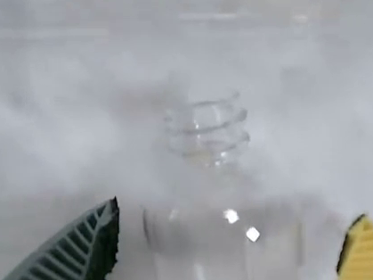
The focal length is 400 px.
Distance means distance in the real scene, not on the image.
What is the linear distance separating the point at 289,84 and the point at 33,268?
0.294ft

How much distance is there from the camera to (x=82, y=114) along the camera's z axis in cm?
12.6

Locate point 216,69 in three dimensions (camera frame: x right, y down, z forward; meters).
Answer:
(0.009, -0.021, 0.124)

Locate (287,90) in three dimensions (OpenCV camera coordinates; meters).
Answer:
(0.031, -0.015, 0.127)

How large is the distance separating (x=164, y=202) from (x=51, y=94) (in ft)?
0.17

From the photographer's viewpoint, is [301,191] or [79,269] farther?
[301,191]

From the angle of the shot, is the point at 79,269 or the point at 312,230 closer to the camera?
the point at 79,269

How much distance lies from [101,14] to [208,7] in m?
0.03

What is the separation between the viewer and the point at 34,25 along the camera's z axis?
119 millimetres

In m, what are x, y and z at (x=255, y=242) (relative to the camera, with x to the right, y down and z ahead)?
(0.024, 0.036, 0.143)

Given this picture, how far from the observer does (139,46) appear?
0.12 meters

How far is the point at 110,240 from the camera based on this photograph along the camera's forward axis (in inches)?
4.36

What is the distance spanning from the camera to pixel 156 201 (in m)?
0.14

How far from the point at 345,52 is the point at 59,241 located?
0.10 m

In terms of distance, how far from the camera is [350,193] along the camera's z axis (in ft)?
0.46

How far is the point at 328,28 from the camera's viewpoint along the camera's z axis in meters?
0.12

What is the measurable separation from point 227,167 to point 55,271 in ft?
0.21

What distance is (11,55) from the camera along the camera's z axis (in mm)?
121

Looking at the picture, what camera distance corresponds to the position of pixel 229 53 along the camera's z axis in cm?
12.3
